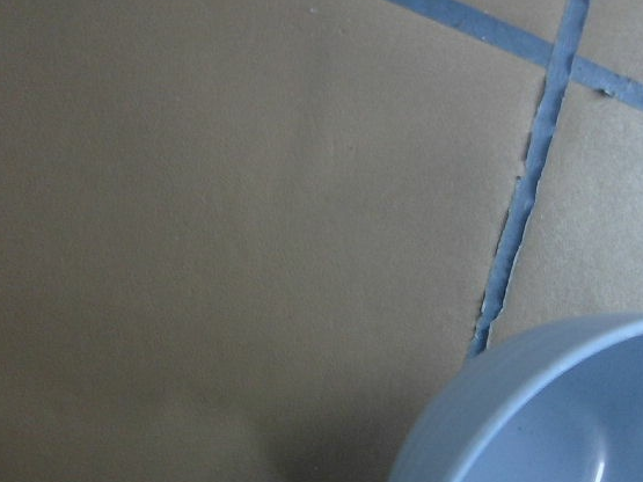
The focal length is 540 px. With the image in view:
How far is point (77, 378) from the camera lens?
0.171 meters

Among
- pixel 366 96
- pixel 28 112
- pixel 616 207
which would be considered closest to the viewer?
pixel 28 112

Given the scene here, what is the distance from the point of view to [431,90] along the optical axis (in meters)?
0.188

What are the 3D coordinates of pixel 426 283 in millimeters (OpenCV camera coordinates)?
(38, 15, 193)

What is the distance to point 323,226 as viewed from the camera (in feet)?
0.602

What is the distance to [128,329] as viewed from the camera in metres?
0.171

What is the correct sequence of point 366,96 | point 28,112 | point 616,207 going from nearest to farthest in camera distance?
point 28,112, point 366,96, point 616,207

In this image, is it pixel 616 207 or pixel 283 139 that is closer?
pixel 283 139

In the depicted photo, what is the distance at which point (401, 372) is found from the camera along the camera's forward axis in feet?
0.639

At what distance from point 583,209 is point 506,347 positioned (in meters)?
0.070

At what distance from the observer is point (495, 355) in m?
0.167

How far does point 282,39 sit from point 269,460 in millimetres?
142

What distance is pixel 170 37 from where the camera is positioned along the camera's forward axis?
0.172 meters

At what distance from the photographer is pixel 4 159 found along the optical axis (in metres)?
0.163

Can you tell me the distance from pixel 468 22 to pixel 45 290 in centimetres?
16.7

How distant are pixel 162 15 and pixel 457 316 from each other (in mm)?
143

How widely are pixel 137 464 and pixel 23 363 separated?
48mm

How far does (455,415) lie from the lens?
152mm

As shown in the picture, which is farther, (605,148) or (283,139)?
(605,148)

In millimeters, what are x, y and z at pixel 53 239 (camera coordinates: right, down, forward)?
(-81, 0, 166)

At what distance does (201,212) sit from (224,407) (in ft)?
0.215

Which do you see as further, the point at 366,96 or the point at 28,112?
the point at 366,96

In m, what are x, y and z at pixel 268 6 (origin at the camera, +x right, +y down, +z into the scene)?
(-0.017, -0.076, 0.177)
